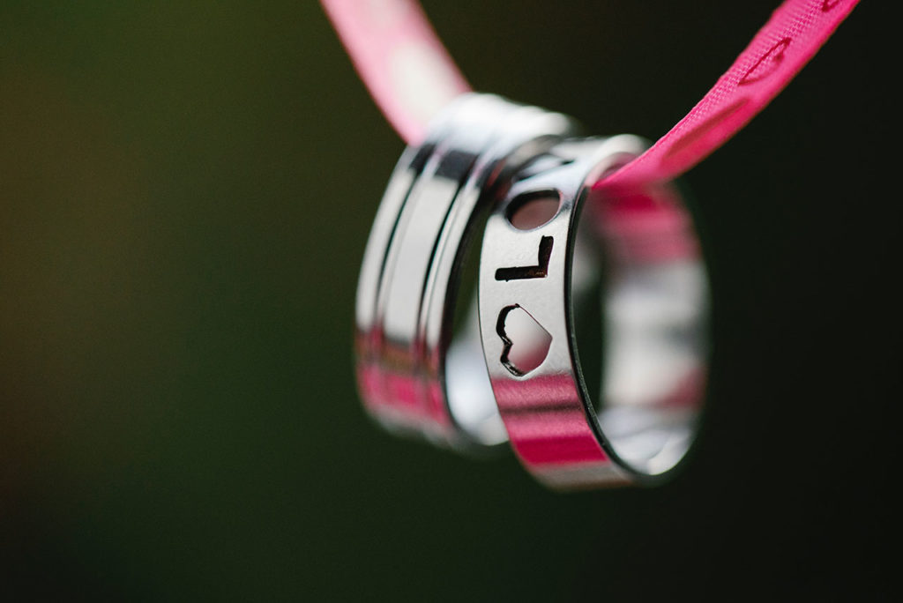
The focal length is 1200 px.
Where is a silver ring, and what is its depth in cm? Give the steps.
Pixel: (430, 270)
Opposite edges: (404, 432), (474, 94)
Size in pixels = √((474 - 404)² + (432 - 94)²) = 345 px
Physical size ≈ 2.1 cm
Depth = focal length · physical size / size in pixels = 1200 · 2.1 / 345 = 7.3 cm
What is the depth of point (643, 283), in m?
0.093
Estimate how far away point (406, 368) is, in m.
0.072
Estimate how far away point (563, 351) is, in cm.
6.5
